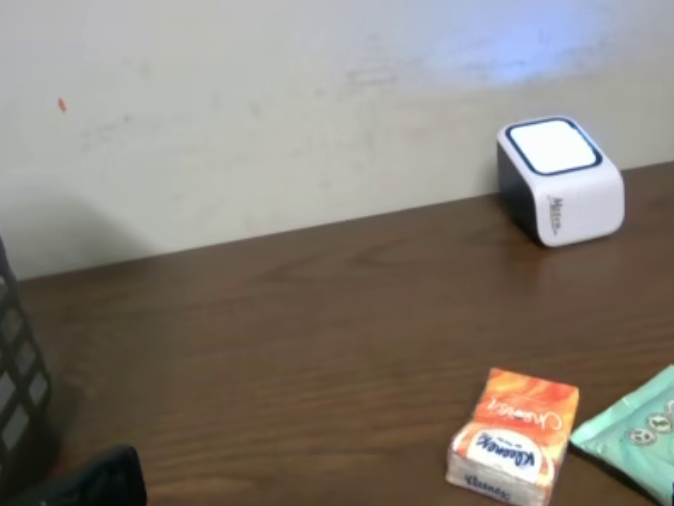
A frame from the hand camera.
The mint-green snack bag at pixel (662, 419) sideways from the fingers: how far?
A) right: 14.3 centimeters B) left: 14.3 centimeters
Answer: A
Robot, how far forward along the gripper's axis is the mint-green snack bag at pixel (662, 419) from your fingertips?
A) 16.8 centimeters B) 9.7 centimeters
Answer: A
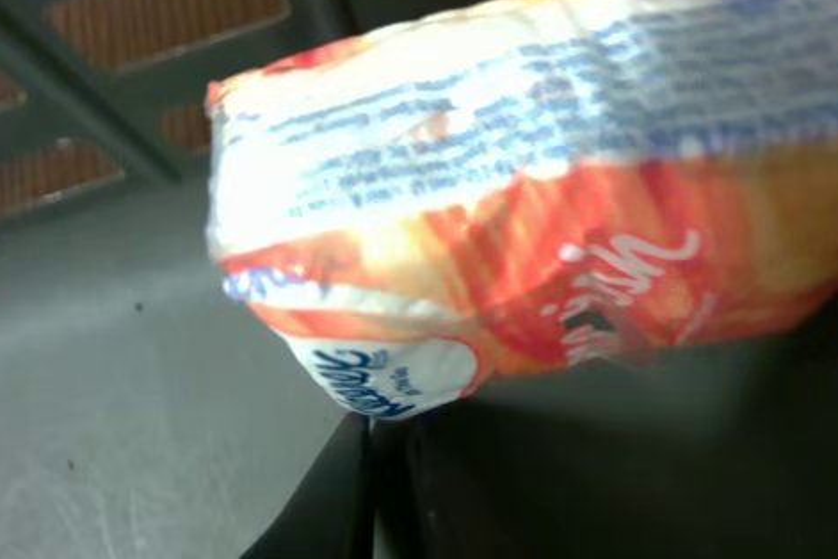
The packet at pixel (577, 173) sideways from the fingers: how far, in centimetres?
Answer: Right: 1.8 centimeters
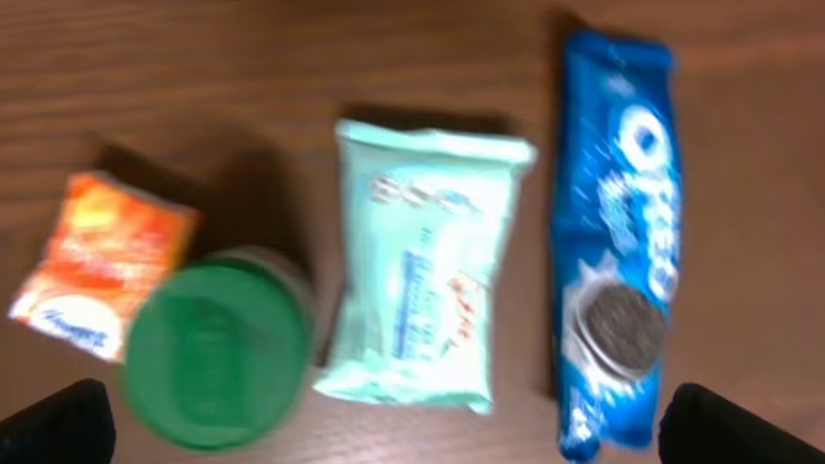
The blue Oreo pack at pixel (615, 229) sideways from the fingers: how far?
A) right: 10.8 centimeters B) left: 10.8 centimeters
Answer: A
